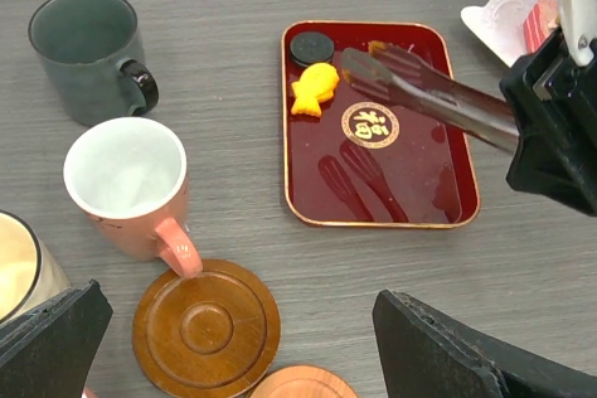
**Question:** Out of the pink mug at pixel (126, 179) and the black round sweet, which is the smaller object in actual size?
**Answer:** The black round sweet

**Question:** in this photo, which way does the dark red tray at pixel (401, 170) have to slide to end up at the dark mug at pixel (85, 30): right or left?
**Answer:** Left

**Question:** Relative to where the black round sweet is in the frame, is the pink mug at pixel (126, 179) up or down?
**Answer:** Down

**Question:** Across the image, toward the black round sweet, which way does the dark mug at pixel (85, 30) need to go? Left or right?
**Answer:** Right

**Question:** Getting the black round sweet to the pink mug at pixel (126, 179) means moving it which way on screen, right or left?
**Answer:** Left

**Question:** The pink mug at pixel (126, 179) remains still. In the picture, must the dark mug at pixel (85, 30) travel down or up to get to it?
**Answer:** Down

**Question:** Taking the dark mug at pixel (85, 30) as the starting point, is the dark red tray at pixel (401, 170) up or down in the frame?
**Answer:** Down

